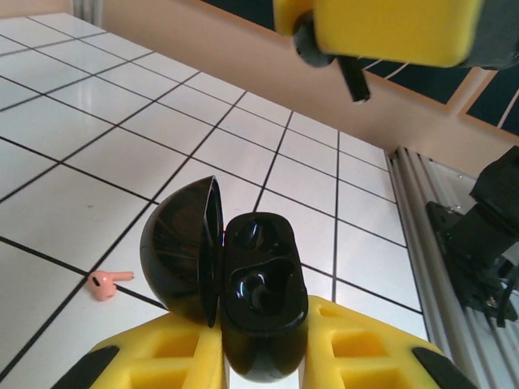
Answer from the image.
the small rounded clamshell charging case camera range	6.4 centimeters
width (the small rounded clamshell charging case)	4.5 centimeters
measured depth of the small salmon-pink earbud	22.7 centimeters
